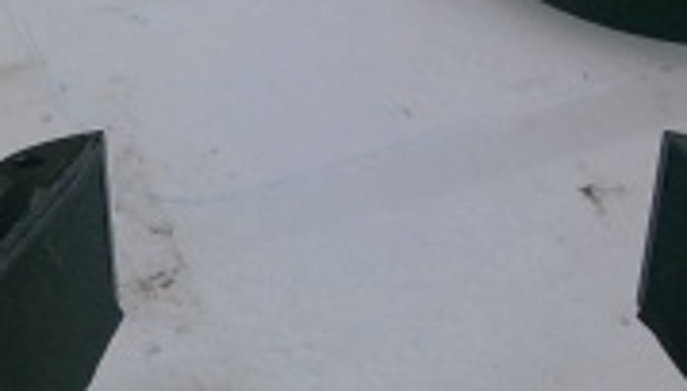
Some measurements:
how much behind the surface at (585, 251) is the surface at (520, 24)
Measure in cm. Approximately 8.0 cm.
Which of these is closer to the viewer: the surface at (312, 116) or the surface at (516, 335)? The surface at (516, 335).
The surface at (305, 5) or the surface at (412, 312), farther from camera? The surface at (305, 5).
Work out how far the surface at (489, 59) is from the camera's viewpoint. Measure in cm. Approximately 27.3 cm.
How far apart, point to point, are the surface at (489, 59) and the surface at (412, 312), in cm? Approximately 11.3 cm.
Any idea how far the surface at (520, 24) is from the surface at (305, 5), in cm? Approximately 7.5 cm.
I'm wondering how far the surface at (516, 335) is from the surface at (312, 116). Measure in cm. Approximately 8.9 cm.
